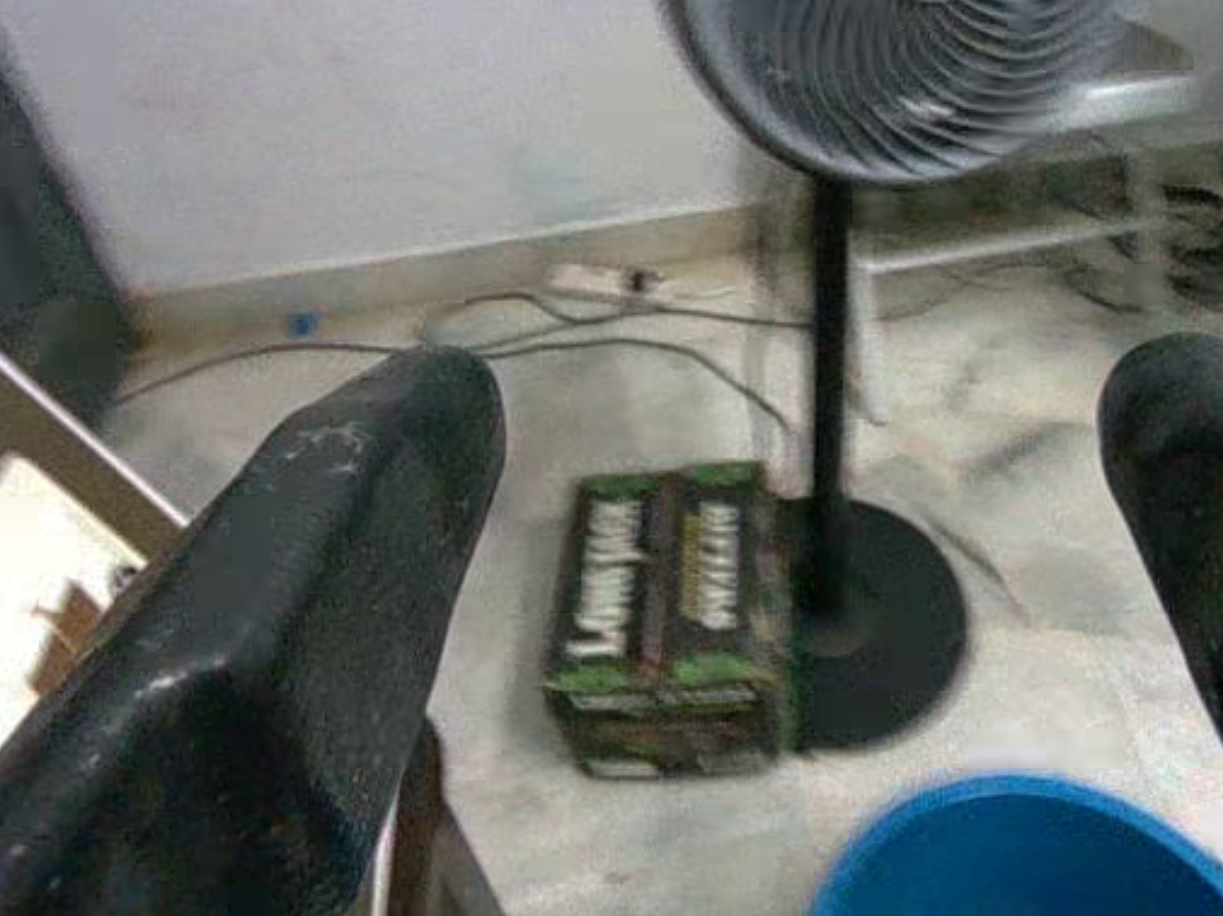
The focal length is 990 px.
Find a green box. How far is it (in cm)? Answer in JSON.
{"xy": [676, 619], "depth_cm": 81.1}
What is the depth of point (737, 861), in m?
0.81
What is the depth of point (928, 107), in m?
0.53
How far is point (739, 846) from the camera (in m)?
0.82
